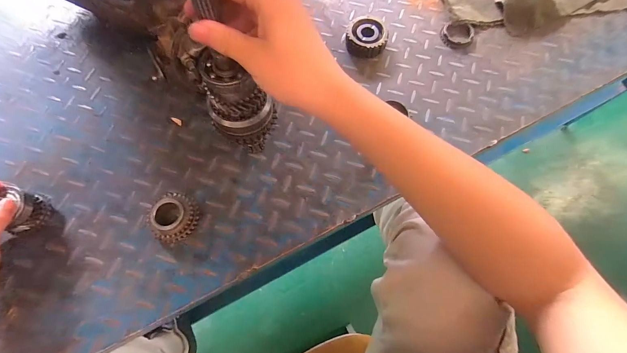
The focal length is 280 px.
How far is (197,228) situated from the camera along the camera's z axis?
375 millimetres

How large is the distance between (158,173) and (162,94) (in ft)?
0.415

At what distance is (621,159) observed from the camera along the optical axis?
1.025m

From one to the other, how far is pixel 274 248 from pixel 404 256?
16.2 centimetres

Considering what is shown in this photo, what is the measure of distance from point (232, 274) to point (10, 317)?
261 mm

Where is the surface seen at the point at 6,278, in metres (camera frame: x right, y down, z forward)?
(-0.379, 0.125, 0.356)

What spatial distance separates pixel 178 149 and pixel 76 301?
0.221 meters

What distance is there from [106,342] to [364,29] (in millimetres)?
554

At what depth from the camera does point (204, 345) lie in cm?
89.0

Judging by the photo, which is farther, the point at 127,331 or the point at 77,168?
the point at 77,168

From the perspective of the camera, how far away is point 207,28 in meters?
0.219

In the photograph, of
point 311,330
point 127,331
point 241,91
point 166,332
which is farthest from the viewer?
point 311,330

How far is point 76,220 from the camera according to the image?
1.248 feet

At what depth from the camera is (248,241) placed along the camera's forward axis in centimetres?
37.2

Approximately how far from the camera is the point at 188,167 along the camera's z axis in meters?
0.408

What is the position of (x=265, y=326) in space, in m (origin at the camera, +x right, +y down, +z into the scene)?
(-0.162, 0.499, 0.949)

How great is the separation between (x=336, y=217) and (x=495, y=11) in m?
0.456

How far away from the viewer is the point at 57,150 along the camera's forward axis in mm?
419

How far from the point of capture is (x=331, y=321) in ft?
3.269

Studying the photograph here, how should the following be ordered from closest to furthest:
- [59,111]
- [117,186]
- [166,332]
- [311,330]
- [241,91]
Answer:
[241,91] → [117,186] → [59,111] → [166,332] → [311,330]

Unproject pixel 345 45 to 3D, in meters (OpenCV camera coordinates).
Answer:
(0.054, -0.224, 0.483)

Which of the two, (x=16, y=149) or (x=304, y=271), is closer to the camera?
(x=16, y=149)

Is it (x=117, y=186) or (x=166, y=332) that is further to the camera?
(x=166, y=332)
